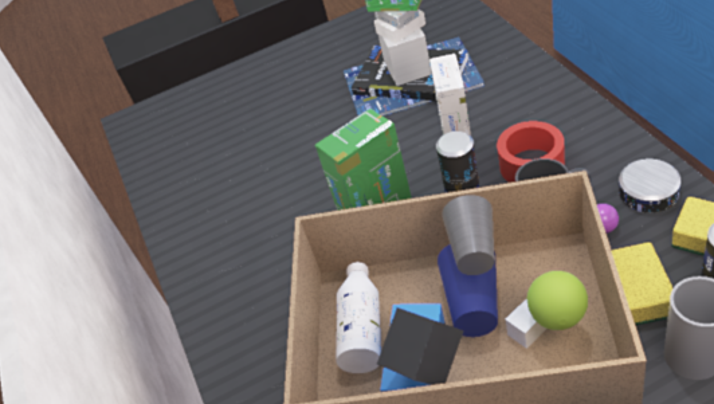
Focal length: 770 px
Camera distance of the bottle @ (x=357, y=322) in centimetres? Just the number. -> 100.4
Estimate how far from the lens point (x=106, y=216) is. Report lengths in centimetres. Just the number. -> 169.4
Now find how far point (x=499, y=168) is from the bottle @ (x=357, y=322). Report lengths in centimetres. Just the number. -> 38.1
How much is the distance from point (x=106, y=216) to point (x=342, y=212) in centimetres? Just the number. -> 81.3
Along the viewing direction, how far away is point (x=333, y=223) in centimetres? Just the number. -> 108.0
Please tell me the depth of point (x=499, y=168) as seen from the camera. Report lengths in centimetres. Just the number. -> 122.6
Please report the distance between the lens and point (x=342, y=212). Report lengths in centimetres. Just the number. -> 106.6
